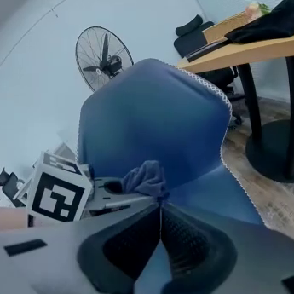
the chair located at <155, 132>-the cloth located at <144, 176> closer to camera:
The cloth
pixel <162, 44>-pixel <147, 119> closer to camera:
Pixel <147, 119>
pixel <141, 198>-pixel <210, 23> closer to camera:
Pixel <141, 198>
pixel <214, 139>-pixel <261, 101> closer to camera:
Pixel <214, 139>
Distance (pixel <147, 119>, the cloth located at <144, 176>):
6 inches
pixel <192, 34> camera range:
40 inches
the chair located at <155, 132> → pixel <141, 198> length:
7 inches
